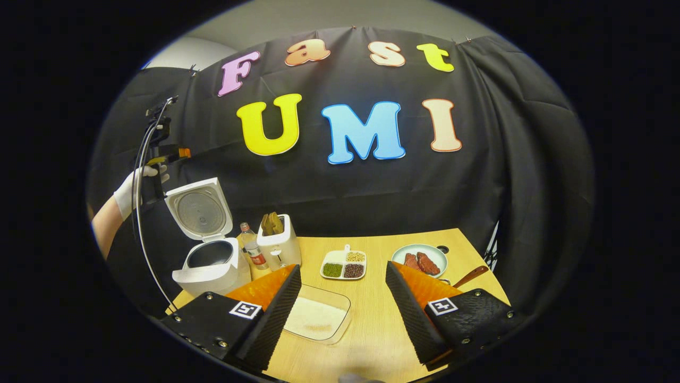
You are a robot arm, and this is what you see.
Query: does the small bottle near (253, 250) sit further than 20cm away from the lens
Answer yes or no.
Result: yes
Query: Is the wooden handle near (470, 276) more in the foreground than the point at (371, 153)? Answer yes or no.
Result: yes
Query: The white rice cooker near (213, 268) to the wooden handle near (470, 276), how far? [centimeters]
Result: 62.8cm
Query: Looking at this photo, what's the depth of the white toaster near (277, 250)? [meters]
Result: 0.493m
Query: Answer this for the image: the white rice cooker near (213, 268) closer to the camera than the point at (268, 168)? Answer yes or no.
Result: yes
